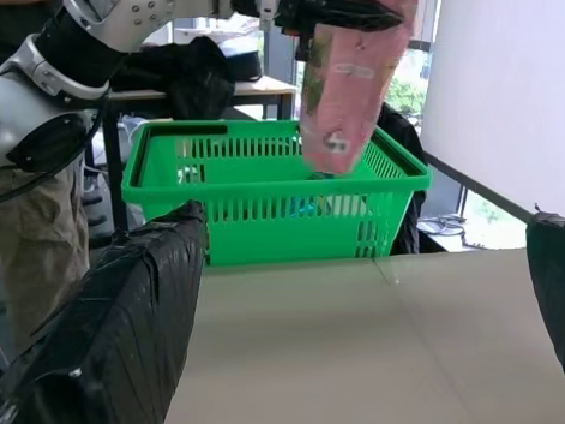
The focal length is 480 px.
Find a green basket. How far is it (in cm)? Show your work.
Position in the image: (272, 212)
Endpoints: (122, 193), (412, 193)
Apparent size = 412 - 122 = 290 px
Physical size ~ 36.4 cm
Depth = focal length * physical size / apparent size = 480 * 36.4 / 290 = 60.2 cm
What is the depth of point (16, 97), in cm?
34.8
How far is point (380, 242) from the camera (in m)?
0.667
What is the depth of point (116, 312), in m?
0.061
